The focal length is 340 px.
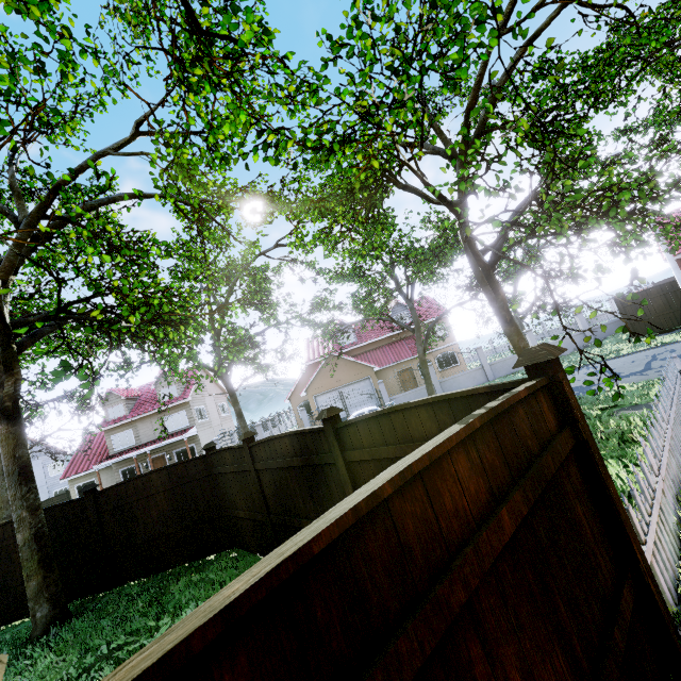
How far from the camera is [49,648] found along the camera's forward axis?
6.17 m

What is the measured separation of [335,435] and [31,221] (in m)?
10.4

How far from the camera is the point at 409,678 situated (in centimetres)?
108

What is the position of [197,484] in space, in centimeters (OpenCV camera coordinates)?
(-360, 363, 856)

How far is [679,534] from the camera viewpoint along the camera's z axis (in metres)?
3.53

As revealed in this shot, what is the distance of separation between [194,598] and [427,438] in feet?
19.1

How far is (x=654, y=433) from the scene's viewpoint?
14.0 ft

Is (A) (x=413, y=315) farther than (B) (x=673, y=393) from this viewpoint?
Yes

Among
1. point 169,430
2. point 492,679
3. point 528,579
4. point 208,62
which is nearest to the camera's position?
point 492,679

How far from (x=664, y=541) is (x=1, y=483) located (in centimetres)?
3259

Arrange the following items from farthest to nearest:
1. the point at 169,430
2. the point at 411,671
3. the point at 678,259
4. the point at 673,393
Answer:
the point at 169,430
the point at 678,259
the point at 673,393
the point at 411,671

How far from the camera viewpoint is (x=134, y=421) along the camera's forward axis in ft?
97.6

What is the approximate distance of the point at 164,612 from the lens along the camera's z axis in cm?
611

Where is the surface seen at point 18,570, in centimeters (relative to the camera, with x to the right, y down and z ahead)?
(-815, 584, 862)

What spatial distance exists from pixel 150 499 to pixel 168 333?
4.31 m

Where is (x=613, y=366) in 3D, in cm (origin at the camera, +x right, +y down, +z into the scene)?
(1192, 114, 1487)

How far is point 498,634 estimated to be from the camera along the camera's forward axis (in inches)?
56.6

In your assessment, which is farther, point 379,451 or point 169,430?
point 169,430

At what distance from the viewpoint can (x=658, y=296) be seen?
18.7m

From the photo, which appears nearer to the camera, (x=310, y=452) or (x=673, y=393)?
(x=310, y=452)

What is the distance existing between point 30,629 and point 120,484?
10.8 ft

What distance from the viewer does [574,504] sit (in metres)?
2.26

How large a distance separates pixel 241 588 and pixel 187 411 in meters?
31.9
